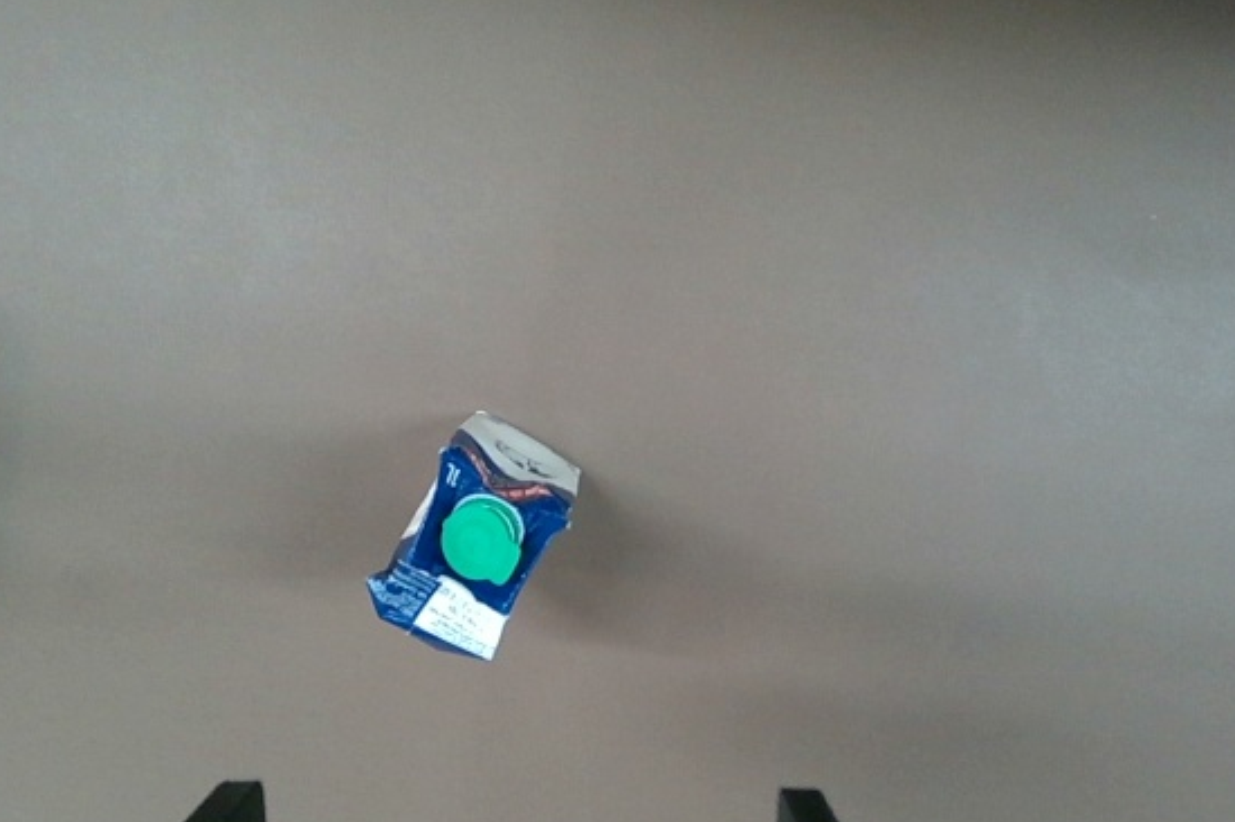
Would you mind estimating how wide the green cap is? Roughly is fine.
Around 3cm, I'd say.

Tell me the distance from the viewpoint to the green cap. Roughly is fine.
Roughly 35cm.

